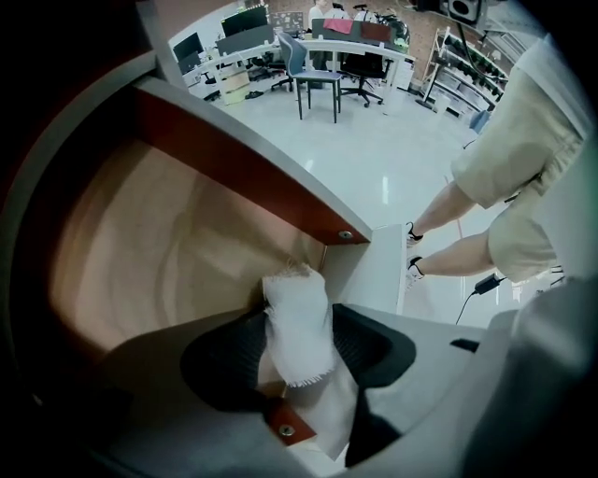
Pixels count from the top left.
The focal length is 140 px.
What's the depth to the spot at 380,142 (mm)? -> 1029 millimetres.
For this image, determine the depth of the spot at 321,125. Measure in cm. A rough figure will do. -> 114 centimetres.
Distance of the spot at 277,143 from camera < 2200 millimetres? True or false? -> True.
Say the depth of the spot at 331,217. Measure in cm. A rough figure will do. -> 10 centimetres.
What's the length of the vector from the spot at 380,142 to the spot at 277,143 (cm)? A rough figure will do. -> 92 centimetres.
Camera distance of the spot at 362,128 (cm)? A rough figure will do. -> 111 centimetres.
